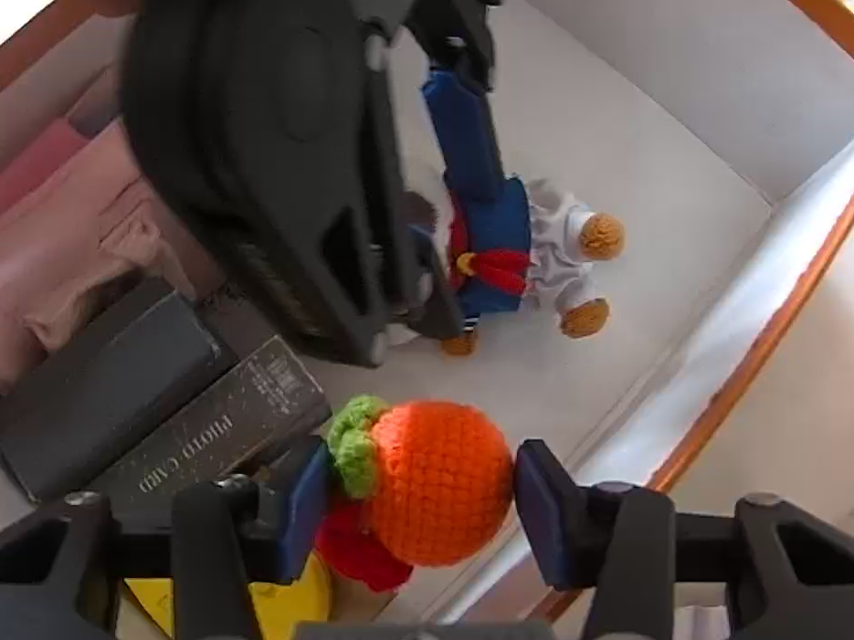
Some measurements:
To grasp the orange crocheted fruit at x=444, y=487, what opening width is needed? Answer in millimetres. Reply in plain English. The true width of the orange crocheted fruit at x=444, y=487 is 24mm.
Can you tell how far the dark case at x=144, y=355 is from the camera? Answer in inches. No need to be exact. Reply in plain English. The depth of the dark case at x=144, y=355 is 8in.
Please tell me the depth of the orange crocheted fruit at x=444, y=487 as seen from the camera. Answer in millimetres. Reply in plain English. The range from the camera to the orange crocheted fruit at x=444, y=487 is 117mm.
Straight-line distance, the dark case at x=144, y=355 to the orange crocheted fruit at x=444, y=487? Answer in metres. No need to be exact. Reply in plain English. The segment joining the dark case at x=144, y=355 and the orange crocheted fruit at x=444, y=487 has a length of 0.13m.
